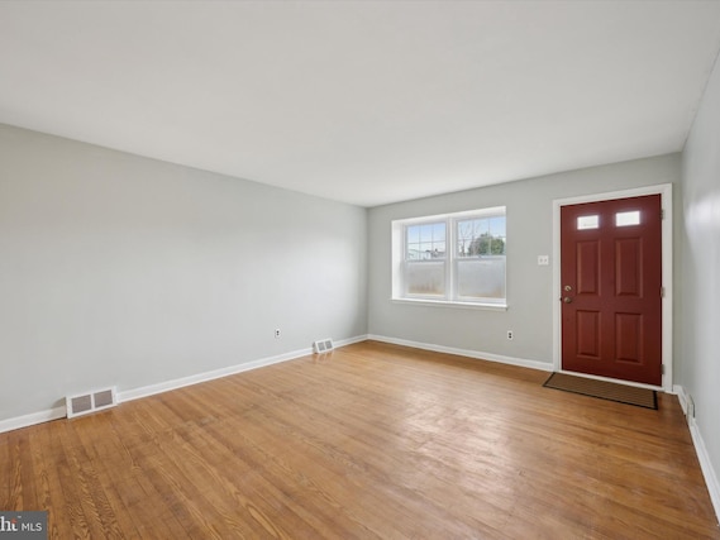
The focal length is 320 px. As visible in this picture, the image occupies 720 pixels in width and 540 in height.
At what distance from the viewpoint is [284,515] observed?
5.63 feet

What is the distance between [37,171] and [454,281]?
197 inches

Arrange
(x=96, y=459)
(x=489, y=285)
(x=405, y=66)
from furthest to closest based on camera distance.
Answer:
1. (x=489, y=285)
2. (x=96, y=459)
3. (x=405, y=66)

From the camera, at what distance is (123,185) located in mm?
3302

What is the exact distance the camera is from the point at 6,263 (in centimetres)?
270

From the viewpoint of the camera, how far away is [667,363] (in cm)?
328

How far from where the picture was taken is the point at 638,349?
345 cm

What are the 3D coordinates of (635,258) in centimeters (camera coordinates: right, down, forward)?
(302, -12, 347)

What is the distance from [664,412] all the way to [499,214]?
2.85m

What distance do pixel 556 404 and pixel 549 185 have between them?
2.60 m

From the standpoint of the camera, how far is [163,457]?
2289 millimetres

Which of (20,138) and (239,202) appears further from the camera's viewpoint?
(239,202)

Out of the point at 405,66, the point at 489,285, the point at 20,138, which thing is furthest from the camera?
the point at 489,285

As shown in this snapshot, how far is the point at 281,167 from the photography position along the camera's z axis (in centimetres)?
380

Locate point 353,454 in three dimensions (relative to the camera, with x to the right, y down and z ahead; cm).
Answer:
(-4, 131, 228)

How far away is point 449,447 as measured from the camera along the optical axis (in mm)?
2362

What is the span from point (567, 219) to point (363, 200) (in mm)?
3009

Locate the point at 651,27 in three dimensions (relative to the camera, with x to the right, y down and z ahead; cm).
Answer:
(146, -122, 159)

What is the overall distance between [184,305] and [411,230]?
12.4 feet

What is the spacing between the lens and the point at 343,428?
267 centimetres

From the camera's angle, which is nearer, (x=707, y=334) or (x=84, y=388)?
(x=707, y=334)

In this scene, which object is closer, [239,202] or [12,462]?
[12,462]

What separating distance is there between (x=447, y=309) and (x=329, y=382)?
2224 mm
